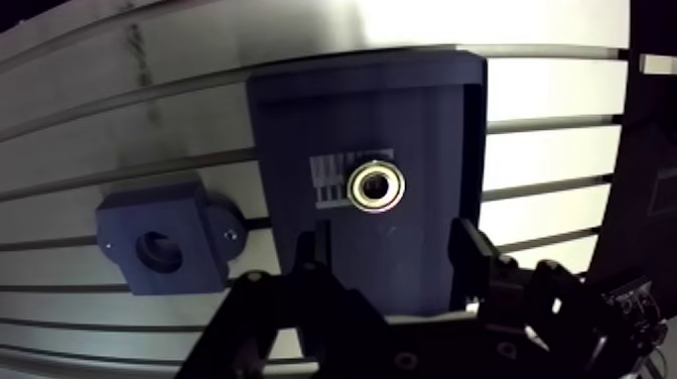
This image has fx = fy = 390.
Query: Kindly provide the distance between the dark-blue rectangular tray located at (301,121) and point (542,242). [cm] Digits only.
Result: 21.4
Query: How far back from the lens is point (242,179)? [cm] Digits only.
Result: 24.3
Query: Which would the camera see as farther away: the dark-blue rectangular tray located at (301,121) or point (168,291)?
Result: point (168,291)
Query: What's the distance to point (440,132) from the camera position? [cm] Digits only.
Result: 22.3
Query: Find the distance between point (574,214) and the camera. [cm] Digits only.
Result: 26.1
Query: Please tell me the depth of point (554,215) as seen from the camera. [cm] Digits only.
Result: 26.2
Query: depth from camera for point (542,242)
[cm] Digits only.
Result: 27.6
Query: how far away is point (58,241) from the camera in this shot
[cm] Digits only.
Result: 27.1
